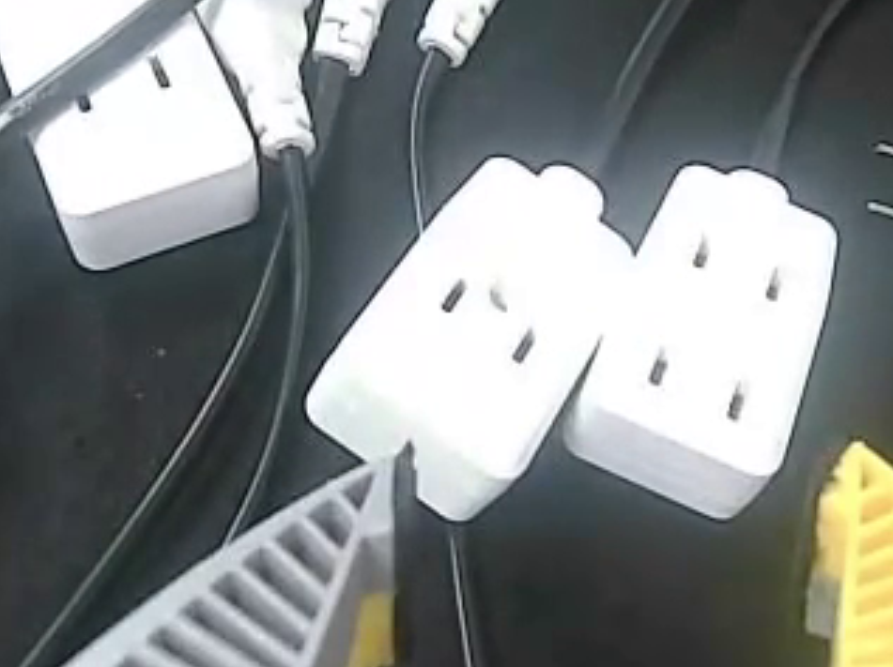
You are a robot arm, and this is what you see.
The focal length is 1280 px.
(1) In the real world, how wide is the white rectangular two-slot outlet socket @ (685,406)?
[1] 0.015 meters
[2] 0.029 meters
[3] 0.056 meters
Solution: 2
(2) So how far away from us is the white rectangular two-slot outlet socket @ (685,406) in this picture?
[1] 0.181 meters
[2] 0.312 meters
Solution: 1
